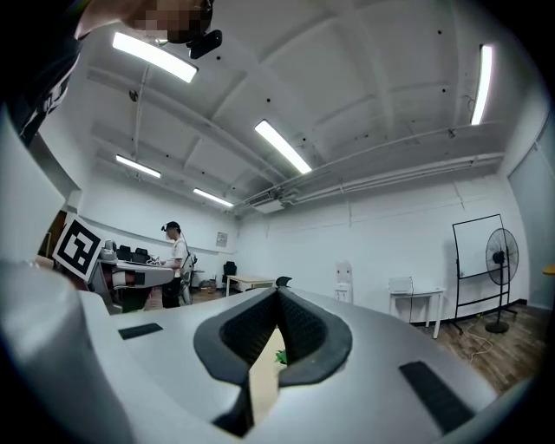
<question>Out of pixel (215,172) and pixel (388,205), which is closer in? Tell me briefly.</question>
<answer>Pixel (388,205), I think.</answer>
<question>I need to know which of pixel (373,239) and pixel (199,277) is farther from the camera. Tell me briefly.</question>
<answer>The more distant is pixel (199,277).</answer>
<question>How far from the camera would you say pixel (179,196) is? A rough figure will do. Tell me briefly.</question>
<answer>It's roughly 12ft from the lens.</answer>
